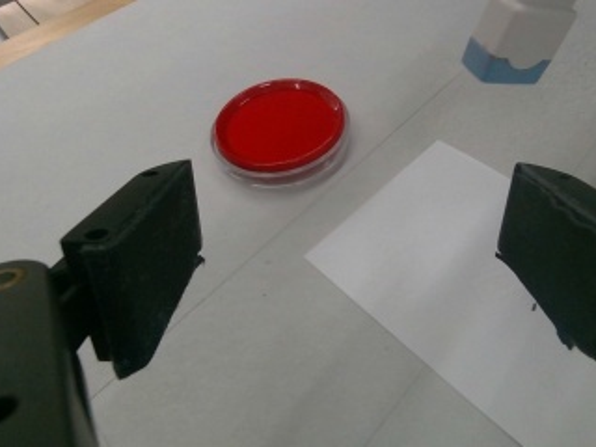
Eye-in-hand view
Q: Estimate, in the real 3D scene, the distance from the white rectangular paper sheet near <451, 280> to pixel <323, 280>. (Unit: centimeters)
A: 5.7 centimeters
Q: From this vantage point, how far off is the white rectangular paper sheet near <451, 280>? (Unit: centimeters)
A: 17.4 centimeters
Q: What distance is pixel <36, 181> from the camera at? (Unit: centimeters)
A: 25.1 centimeters
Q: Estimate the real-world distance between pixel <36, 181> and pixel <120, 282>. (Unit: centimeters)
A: 22.4 centimeters
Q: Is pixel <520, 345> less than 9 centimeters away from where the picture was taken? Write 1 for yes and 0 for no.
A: 0
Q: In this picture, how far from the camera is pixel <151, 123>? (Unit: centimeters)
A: 26.9 centimeters
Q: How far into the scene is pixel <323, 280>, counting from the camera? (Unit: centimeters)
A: 18.4 centimeters
